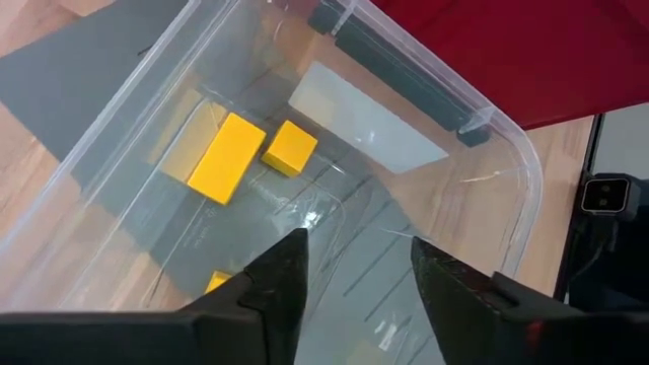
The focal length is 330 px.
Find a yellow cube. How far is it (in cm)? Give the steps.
Position in the image: (291, 149)
Opposite edges: (277, 171), (302, 130)
Apparent size = √((302 − 277)² + (171 − 130)²) = 48 px
Real size ≈ 4.0 cm
Distance from the camera = focal length × real size / apparent size = 330 × 4.0 / 48 = 27.5 cm
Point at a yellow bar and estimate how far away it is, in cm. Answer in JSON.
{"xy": [225, 157], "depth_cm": 23.2}
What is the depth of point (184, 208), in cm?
25.2
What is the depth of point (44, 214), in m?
0.10
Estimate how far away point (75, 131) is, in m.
0.23
